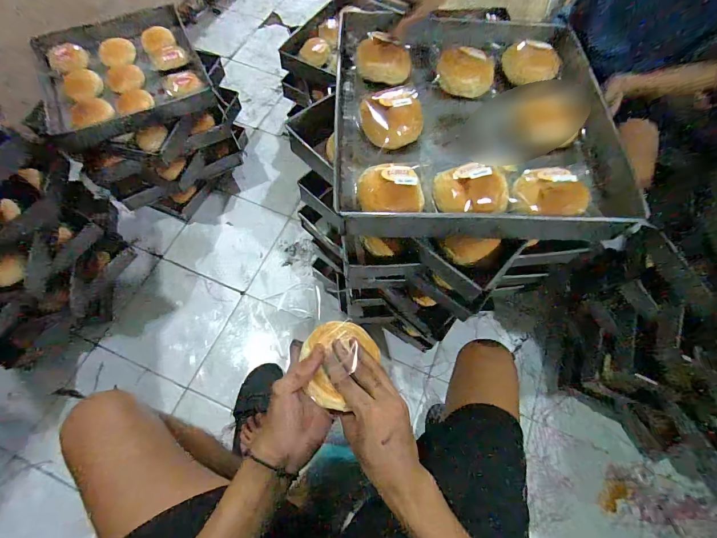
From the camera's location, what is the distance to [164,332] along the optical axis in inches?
43.84

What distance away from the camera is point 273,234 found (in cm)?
124.1

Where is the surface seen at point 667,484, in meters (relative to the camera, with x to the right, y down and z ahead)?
(0.863, 0.603, 0.981)

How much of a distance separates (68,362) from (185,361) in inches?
12.66

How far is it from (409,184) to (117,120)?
990mm

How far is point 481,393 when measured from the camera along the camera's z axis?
603mm

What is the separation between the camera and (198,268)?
3.870 ft

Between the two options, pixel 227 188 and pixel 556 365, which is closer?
pixel 556 365

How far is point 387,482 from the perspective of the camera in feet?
1.17

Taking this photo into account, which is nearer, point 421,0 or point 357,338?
point 357,338

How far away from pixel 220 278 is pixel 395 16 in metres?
0.90

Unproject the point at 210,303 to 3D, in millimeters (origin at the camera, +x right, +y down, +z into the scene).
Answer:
(-475, 111, 1129)

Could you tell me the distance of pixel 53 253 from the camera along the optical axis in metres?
0.94

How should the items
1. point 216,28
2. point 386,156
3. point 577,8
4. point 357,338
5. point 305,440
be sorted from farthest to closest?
1. point 216,28
2. point 577,8
3. point 386,156
4. point 357,338
5. point 305,440

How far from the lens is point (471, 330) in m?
1.09

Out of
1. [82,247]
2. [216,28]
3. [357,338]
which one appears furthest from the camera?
[216,28]

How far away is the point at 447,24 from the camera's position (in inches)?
24.03

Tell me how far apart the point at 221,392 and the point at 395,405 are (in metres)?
0.81

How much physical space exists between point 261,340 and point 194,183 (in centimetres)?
60.4

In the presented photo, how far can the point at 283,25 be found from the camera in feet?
6.08

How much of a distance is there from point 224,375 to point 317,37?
1161mm

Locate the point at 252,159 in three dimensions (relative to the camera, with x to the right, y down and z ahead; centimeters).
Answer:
(-41.7, -43.1, 137.5)

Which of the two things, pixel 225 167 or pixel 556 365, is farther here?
pixel 225 167
